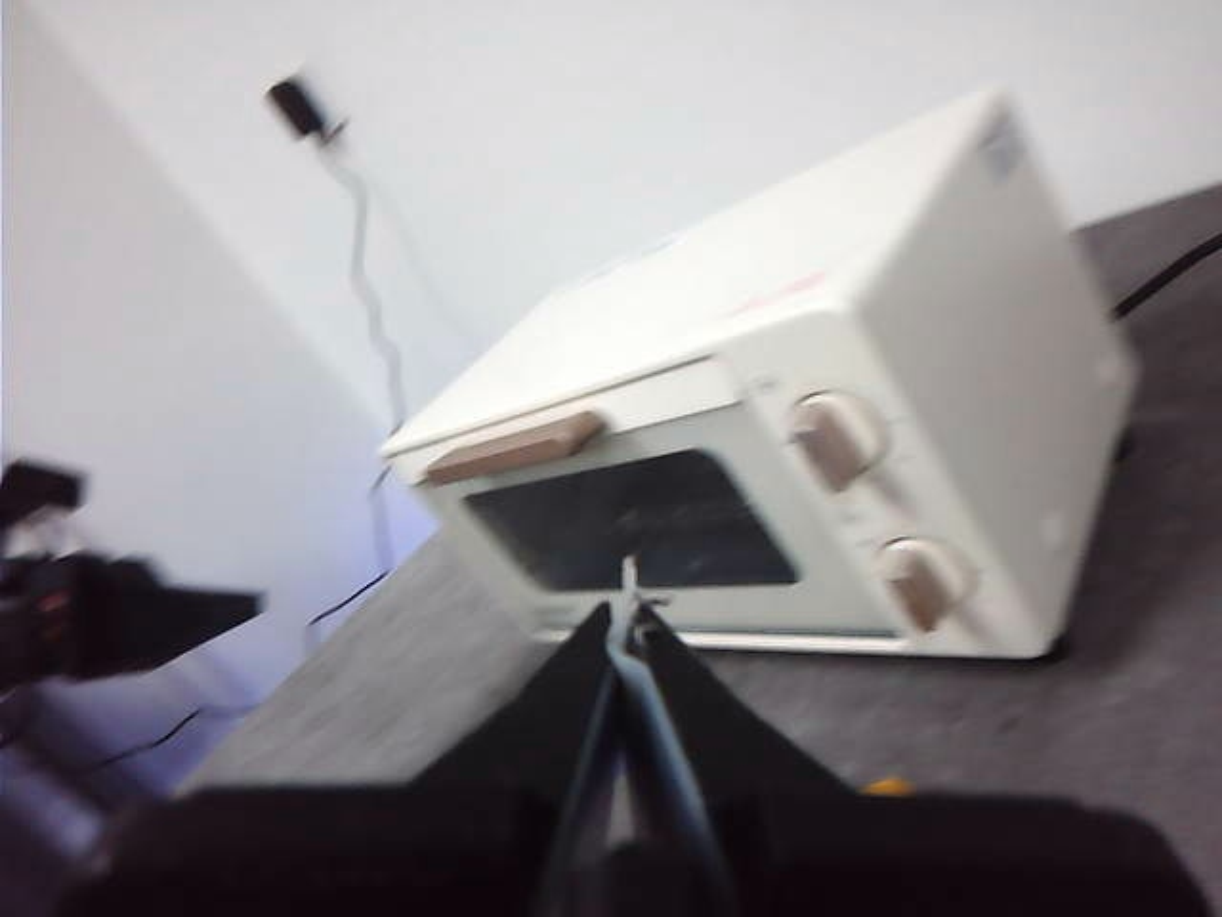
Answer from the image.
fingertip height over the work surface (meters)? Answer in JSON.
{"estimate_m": 0.237}
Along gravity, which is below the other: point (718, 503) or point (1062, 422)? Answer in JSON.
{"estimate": "point (1062, 422)"}
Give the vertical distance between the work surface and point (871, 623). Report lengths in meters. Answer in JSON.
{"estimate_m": 0.049}
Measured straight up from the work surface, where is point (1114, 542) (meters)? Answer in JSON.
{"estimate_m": 0.000}
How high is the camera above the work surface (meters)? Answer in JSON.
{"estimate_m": 0.302}
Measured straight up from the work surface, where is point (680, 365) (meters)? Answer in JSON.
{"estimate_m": 0.199}
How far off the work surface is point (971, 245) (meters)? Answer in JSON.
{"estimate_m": 0.169}
